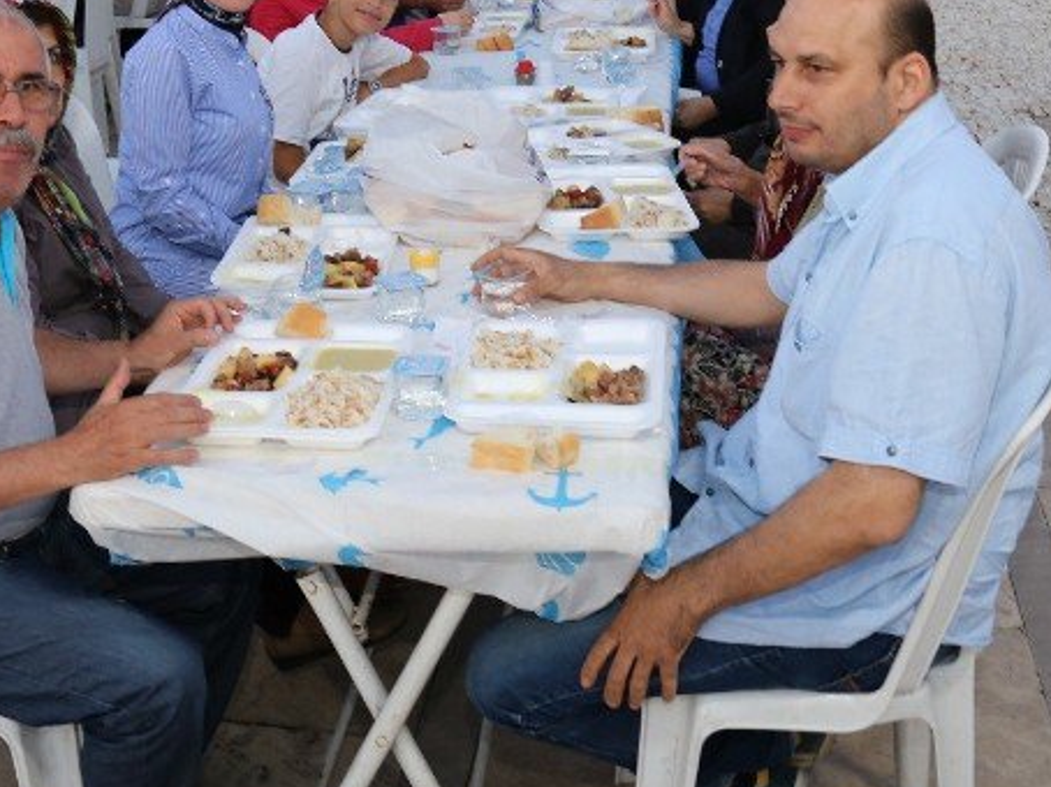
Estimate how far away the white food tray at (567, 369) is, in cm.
213.1
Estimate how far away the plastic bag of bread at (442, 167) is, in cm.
288.9
